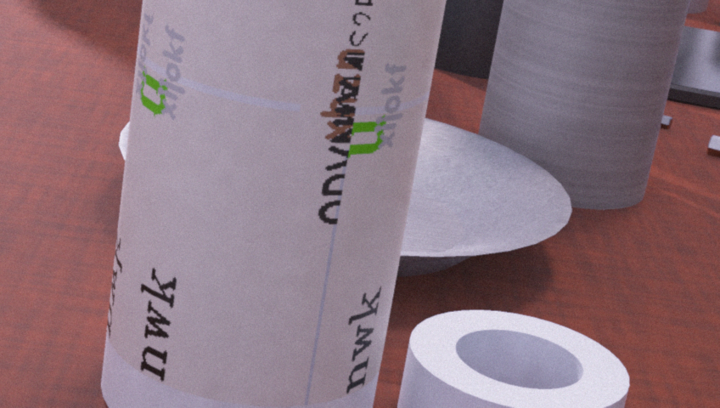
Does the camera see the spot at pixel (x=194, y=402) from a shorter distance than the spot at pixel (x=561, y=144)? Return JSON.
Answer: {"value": true}
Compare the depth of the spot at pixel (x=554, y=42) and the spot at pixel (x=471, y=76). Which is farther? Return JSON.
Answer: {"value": "spot at pixel (x=471, y=76)"}
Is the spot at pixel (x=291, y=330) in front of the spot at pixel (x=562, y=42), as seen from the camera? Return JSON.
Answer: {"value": true}
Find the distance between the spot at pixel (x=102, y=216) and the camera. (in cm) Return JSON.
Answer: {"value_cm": 46.9}
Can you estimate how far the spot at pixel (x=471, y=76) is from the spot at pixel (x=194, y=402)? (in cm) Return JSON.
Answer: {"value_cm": 38.6}
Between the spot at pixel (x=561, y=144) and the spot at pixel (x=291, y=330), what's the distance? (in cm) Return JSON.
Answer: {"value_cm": 23.0}
